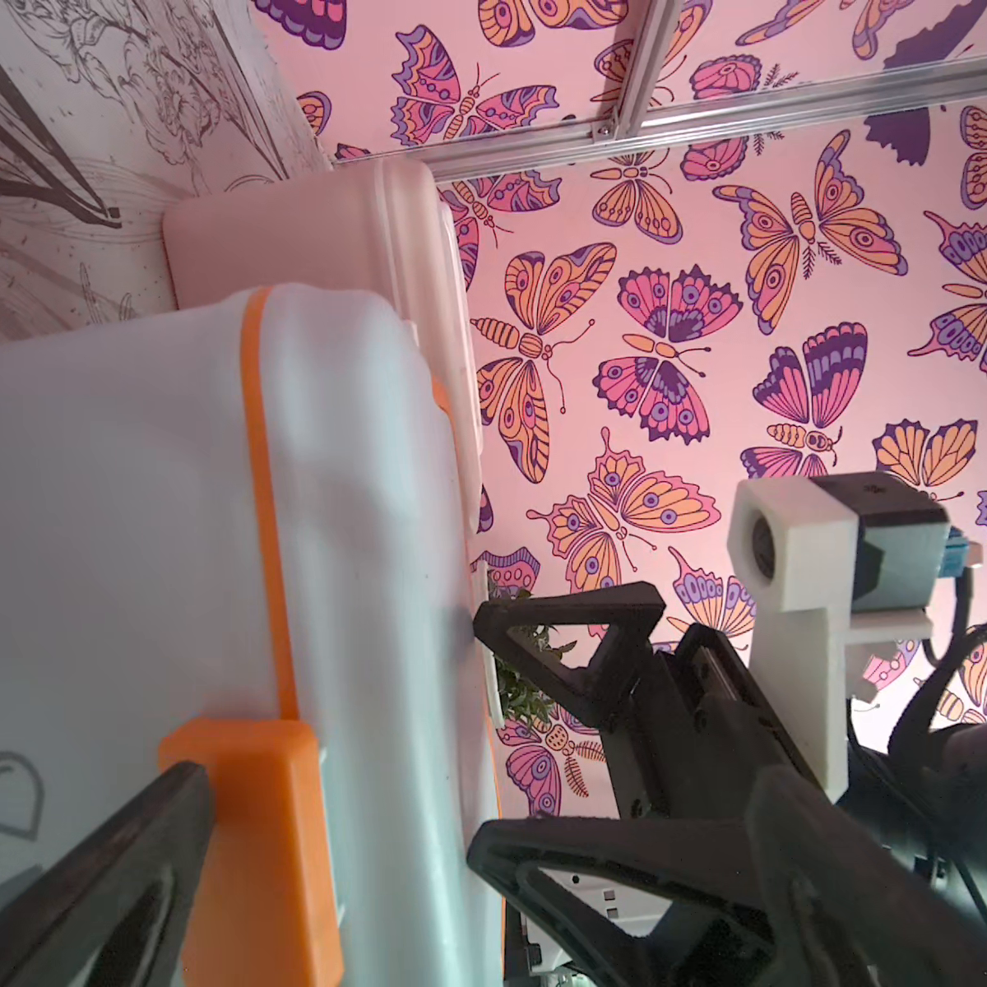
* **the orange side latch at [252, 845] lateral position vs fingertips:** 1.6 in left
